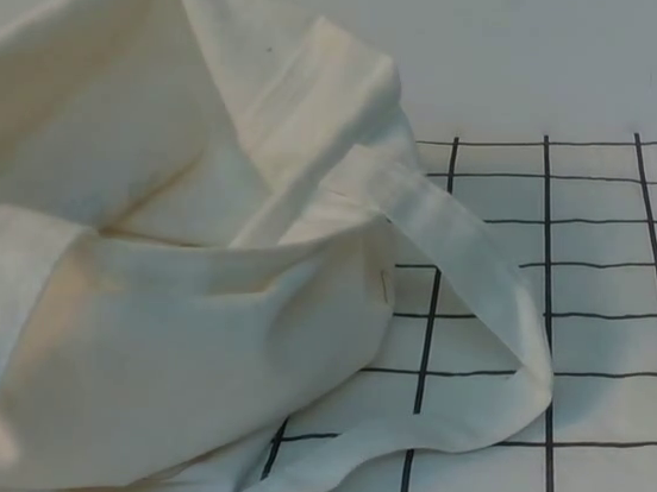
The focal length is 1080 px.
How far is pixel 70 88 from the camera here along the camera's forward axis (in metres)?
0.43

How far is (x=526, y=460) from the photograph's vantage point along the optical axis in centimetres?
36.2

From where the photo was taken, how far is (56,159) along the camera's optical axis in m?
0.43

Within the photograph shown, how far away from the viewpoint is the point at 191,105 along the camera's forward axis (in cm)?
46.3

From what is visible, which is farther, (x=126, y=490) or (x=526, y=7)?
(x=526, y=7)

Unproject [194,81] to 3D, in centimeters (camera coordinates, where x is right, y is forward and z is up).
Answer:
(-5.5, 45.9, 6.8)

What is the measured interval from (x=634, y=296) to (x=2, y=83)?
26.1cm

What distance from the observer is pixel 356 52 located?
42.0 cm

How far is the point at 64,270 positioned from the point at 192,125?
0.18 metres

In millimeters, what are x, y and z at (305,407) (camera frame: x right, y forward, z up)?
(-9, 395, -59)

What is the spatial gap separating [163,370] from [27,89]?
0.15 m

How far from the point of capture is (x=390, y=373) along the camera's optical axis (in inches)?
16.17

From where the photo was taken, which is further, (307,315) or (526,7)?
(526,7)

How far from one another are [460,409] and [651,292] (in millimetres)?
114

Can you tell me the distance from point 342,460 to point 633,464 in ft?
0.33

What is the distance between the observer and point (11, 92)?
1.344 ft

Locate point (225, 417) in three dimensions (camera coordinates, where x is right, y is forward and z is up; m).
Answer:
(-0.032, 0.342, -0.054)

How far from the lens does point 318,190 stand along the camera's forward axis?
372 millimetres

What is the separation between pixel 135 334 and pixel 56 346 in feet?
0.07

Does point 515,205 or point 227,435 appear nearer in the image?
point 227,435

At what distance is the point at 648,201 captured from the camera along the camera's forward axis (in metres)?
0.52
